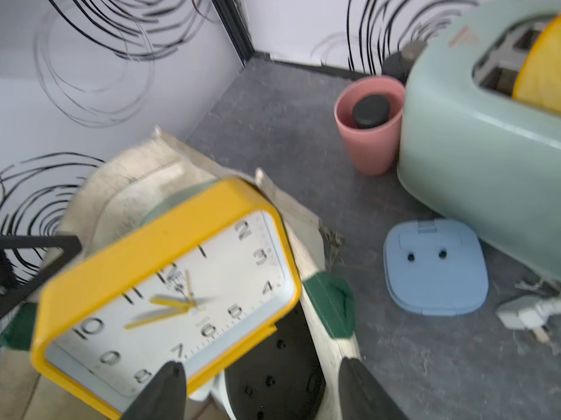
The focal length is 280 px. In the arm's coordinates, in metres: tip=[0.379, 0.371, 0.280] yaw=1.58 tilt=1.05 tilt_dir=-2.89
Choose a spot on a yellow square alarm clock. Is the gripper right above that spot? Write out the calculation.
Yellow square alarm clock: pixel (167, 294)
Going straight down, the gripper lands at: (356, 387)
Offset right in the image: about -0.069 m
Offset up in the image: about 0.039 m
Image right, in the arm's axes = (cos(yaw), sin(yaw)) = (cos(1.58), sin(1.58)) = (-0.009, 1.000)
Image up, in the arm's axes = (-sin(yaw), cos(yaw)) = (-1.000, -0.009)
Move = offset right * image right + offset up * image up = -0.069 * (-0.009, 1.000) + 0.039 * (-1.000, -0.009) = (-0.038, -0.069) m
Target = tip + move = (0.379, 0.371) + (-0.038, -0.069) = (0.341, 0.302) m
Distance to move = sqrt((-0.038)^2 + (-0.069)^2) = 0.079 m
Lined up (within 0.02 m)? 0.079 >= 0.02, so no
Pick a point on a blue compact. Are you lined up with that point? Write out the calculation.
Blue compact: pixel (435, 267)
Going straight down, the gripper lands at: (356, 387)
Offset right in the image: about 0.100 m
Offset up in the image: about 0.099 m
Image right, in the arm's axes = (cos(yaw), sin(yaw)) = (cos(1.58), sin(1.58)) = (-0.009, 1.000)
Image up, in the arm's axes = (-sin(yaw), cos(yaw)) = (-1.000, -0.009)
Move = offset right * image right + offset up * image up = 0.100 * (-0.009, 1.000) + 0.099 * (-1.000, -0.009) = (-0.100, 0.099) m
Target = tip + move = (0.379, 0.371) + (-0.100, 0.099) = (0.279, 0.470) m
Distance to move = sqrt((-0.100)^2 + 0.099^2) = 0.141 m
Lined up (within 0.02 m)? 0.141 >= 0.02, so no
